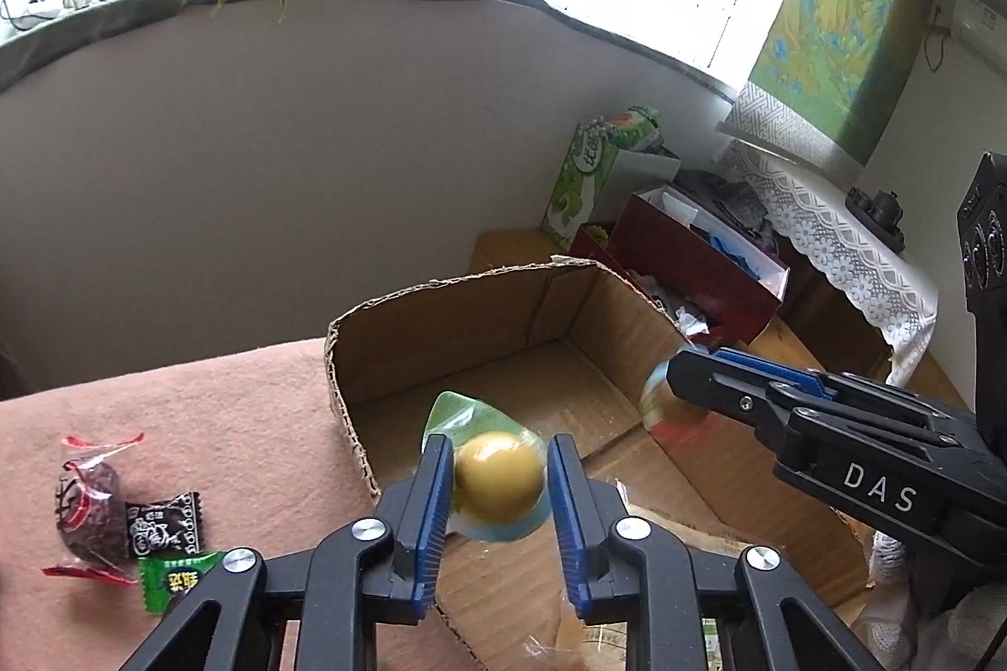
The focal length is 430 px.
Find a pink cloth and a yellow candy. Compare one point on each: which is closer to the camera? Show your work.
Pink cloth: at (244, 431), depth: about 18.3 cm
Yellow candy: at (498, 472), depth: about 11.0 cm
Compare the depths: 11.0 < 18.3
Answer: yellow candy
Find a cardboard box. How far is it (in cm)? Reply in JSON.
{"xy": [561, 346], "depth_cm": 27.5}
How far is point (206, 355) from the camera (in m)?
0.682
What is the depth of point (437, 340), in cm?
21.4
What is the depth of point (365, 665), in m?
0.048
